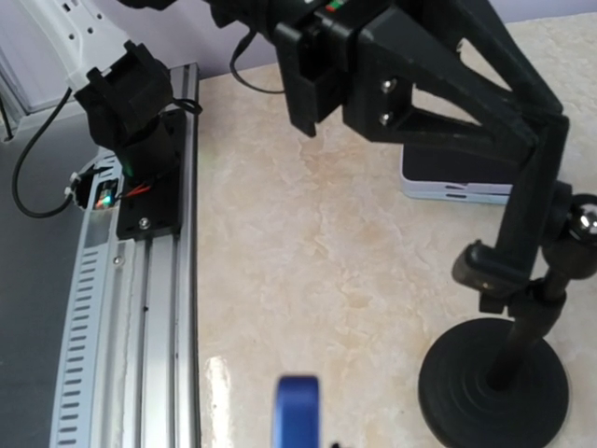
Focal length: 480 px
Compute the depth of point (351,330) in camera coordinates.
Answer: Approximately 383 mm.
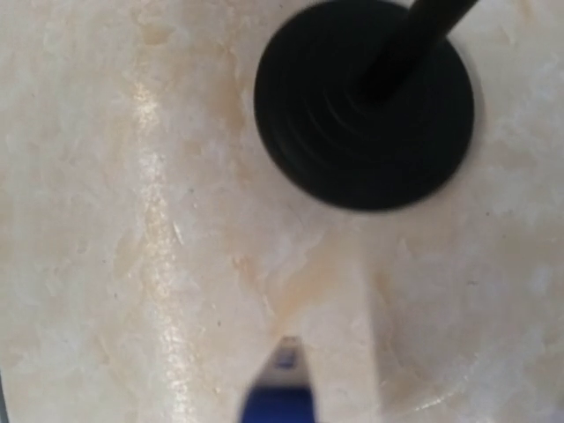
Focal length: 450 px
Compute the depth of point (475,341) in camera coordinates.
Answer: Approximately 221 mm.
